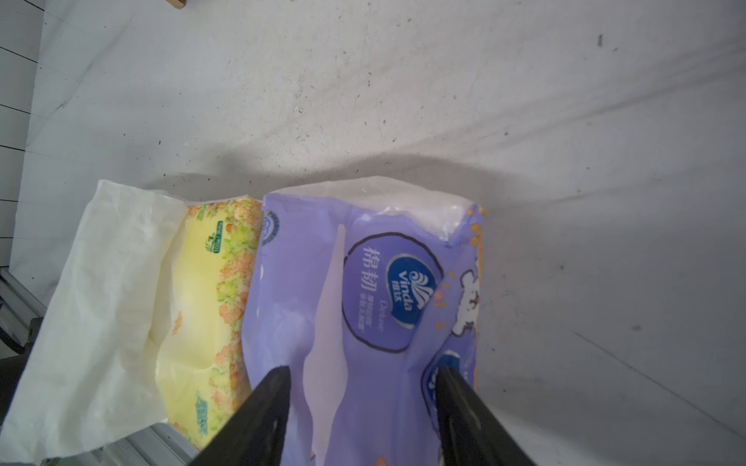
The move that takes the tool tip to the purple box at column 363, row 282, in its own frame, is 0.0 inches left, 1.2 inches up and 0.6 inches forward.
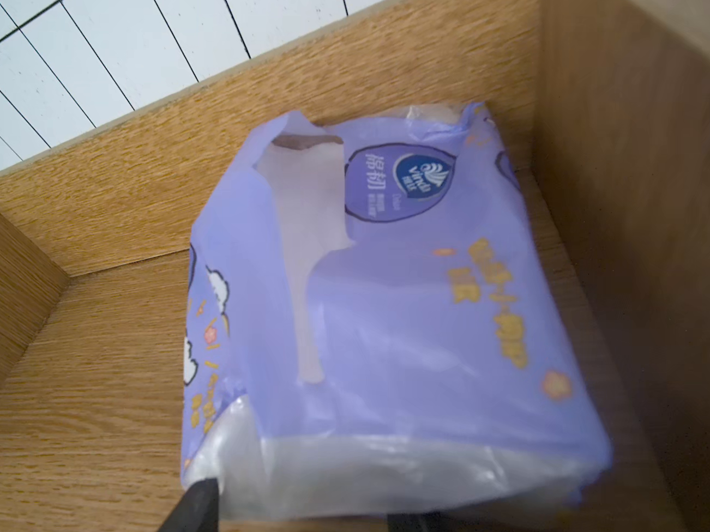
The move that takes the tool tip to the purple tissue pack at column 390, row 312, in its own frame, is 0.7 inches right, 1.9 inches up and 0.3 inches forward.
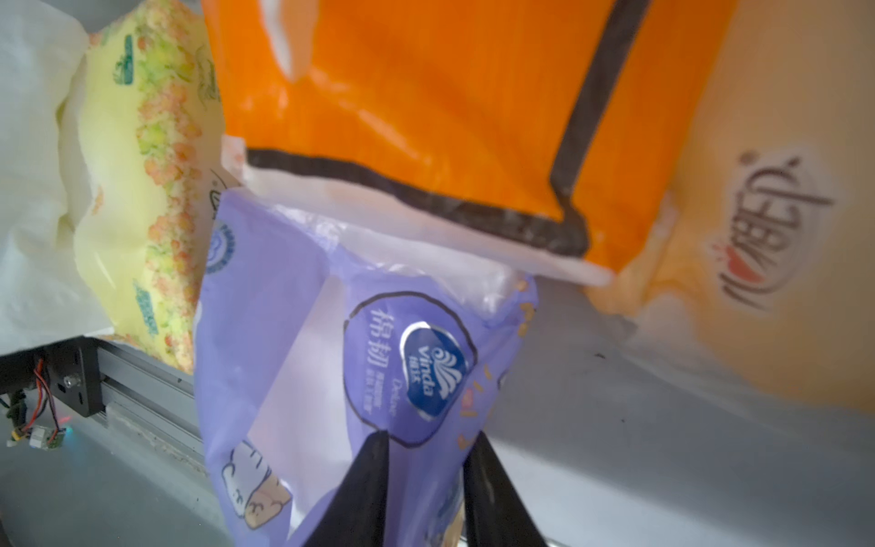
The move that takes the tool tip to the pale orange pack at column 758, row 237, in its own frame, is 2.2 inches right, 2.7 inches up and 0.5 inches back.
